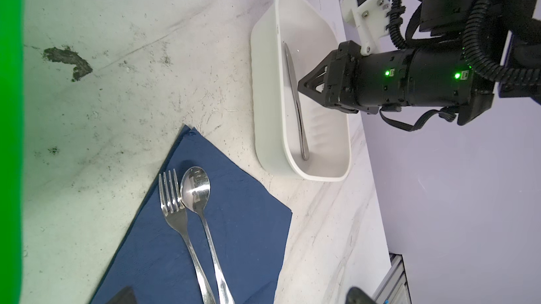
Question: Nudging the spoon seen at (195, 181) sideways with fingers on its left side in the camera's view: away from the gripper or toward the gripper?
Answer: toward the gripper

Question: For someone standing behind the camera and looking the same way, is the fork seen at (173, 208) to their right or left?
Answer: left

